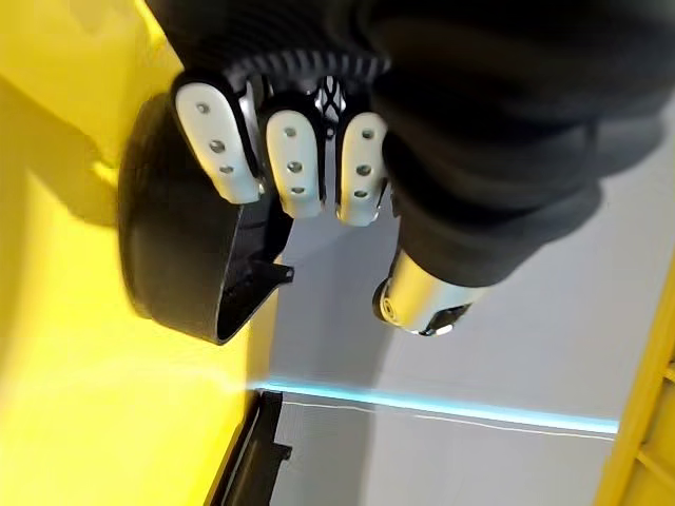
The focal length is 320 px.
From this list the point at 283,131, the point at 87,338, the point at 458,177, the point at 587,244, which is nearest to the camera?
the point at 458,177

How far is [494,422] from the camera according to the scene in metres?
0.781

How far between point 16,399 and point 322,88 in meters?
0.129

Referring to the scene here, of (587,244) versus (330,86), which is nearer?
(330,86)

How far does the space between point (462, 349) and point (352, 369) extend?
26.2 centimetres

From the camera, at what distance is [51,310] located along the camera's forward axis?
103mm

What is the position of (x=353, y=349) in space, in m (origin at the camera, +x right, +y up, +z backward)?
(0.017, -0.204, -0.747)

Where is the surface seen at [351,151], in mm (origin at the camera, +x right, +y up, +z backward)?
(1, 30, -86)

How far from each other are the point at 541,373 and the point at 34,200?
913mm

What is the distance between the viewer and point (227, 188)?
0.331 feet

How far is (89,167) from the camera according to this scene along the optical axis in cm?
10.7

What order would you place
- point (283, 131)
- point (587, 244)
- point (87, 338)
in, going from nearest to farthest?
point (283, 131)
point (87, 338)
point (587, 244)

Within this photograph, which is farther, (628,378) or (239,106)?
(628,378)

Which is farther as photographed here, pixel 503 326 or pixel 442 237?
pixel 503 326

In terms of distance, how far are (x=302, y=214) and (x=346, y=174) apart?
0.097 ft

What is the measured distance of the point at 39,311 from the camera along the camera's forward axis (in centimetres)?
9.8

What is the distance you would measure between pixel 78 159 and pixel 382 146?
97 millimetres

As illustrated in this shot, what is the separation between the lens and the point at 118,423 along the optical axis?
0.147 meters

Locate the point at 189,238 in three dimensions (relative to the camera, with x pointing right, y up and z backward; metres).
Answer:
(-0.060, 0.009, -0.122)

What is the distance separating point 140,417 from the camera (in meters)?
0.165

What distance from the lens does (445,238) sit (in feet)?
0.221

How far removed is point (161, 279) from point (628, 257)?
3.020ft

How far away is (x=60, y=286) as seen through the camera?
104mm
